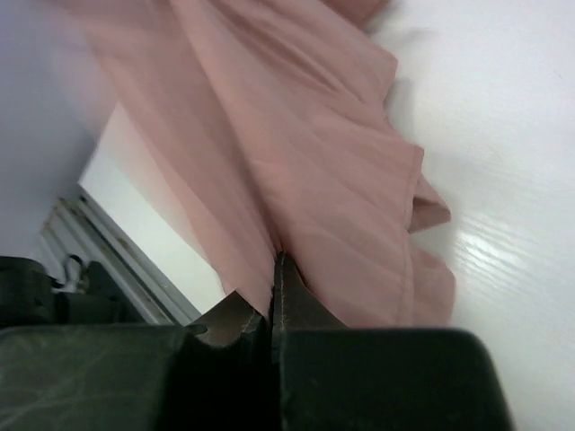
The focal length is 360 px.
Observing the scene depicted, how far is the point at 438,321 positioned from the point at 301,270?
11.2 centimetres

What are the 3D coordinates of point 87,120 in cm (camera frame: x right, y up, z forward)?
(-32.4, 15.7, 56.6)

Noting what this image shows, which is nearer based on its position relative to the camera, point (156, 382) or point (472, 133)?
point (156, 382)

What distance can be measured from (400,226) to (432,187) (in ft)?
0.162

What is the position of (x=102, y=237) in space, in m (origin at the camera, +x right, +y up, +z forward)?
(-0.254, -0.026, 0.480)

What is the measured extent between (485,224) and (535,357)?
0.077 metres

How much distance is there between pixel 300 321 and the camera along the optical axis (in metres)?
0.080

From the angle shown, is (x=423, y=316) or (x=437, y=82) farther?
(x=437, y=82)

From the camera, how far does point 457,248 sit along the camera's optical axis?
221 millimetres

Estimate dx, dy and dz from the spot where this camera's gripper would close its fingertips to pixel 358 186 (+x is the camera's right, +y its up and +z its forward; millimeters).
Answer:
(41, 36, 36)

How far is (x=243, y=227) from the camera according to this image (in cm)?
12.7

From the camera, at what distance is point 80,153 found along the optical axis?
579 mm

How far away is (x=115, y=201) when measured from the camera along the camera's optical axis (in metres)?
0.483

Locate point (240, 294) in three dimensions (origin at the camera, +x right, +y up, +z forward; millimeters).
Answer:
(-14, -22, 100)

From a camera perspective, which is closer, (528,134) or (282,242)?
(282,242)

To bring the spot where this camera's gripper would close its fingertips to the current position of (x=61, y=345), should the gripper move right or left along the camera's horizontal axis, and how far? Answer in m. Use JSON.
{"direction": "left", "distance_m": 0.016}

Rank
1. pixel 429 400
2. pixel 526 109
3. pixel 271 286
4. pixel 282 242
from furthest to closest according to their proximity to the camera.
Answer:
pixel 526 109
pixel 282 242
pixel 271 286
pixel 429 400

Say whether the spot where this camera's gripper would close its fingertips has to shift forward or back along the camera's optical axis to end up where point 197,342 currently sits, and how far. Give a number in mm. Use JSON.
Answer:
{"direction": "back", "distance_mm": 110}

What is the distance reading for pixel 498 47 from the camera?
0.242 m

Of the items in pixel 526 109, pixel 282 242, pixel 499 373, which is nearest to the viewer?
pixel 282 242

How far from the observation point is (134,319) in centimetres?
38.3

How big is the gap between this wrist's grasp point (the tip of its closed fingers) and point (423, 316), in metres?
0.099

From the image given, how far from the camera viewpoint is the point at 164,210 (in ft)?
1.348

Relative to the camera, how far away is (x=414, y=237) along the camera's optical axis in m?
0.234

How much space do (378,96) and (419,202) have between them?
0.269ft

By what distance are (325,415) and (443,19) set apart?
1.042ft

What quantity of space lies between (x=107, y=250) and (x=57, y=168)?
0.681 ft
